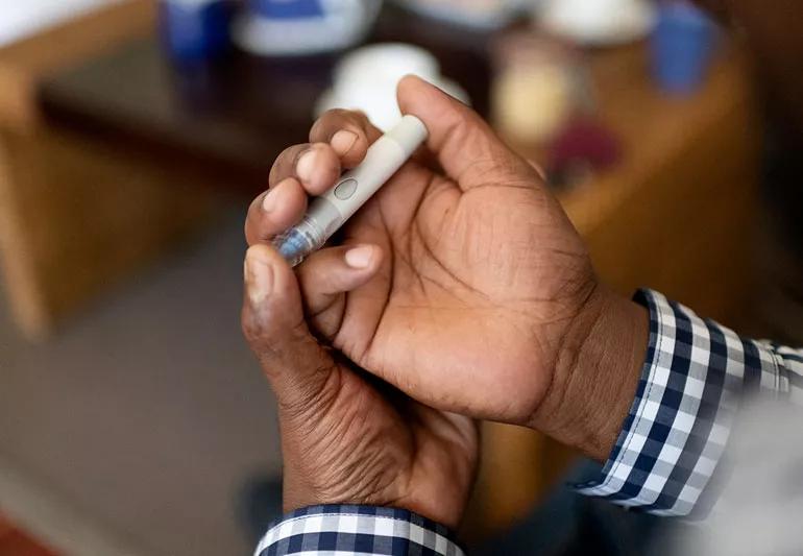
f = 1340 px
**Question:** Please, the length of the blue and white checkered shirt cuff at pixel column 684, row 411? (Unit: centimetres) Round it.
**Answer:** approximately 10 centimetres

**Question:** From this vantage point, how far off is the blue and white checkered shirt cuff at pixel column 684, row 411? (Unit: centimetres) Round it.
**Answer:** approximately 67 centimetres

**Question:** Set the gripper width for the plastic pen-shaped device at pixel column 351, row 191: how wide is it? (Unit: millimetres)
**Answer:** approximately 17 millimetres

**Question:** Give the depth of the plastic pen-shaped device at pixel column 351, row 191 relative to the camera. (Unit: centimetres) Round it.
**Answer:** approximately 65 centimetres

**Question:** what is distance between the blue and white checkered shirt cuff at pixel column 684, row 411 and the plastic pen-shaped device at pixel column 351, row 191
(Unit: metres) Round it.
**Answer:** approximately 0.20 metres

